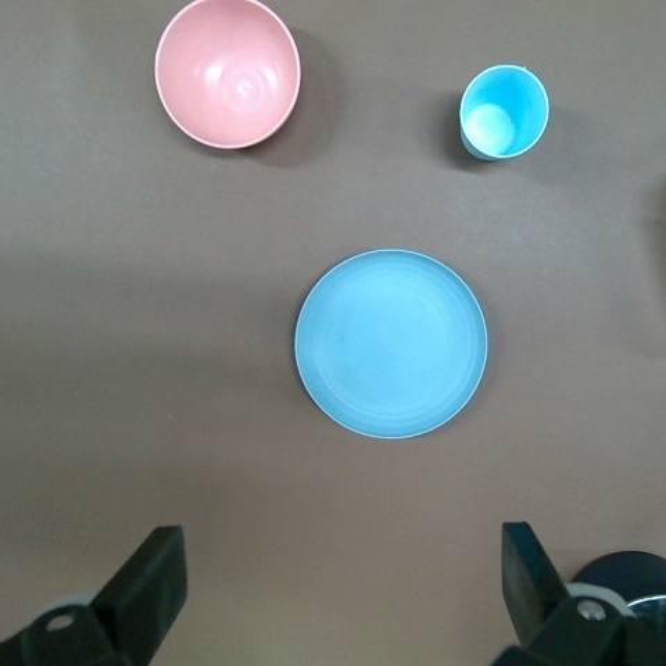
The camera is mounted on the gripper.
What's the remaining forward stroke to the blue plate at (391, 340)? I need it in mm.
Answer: 412
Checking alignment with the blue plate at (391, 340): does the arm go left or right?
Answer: right
